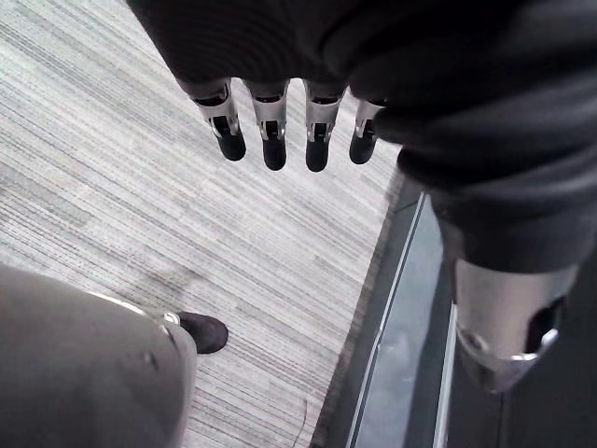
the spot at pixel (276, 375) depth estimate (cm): 56.4
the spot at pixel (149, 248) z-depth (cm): 54.5
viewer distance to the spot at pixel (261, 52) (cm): 7.7
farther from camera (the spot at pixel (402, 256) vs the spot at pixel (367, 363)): spot at pixel (402, 256)
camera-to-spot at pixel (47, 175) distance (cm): 51.5
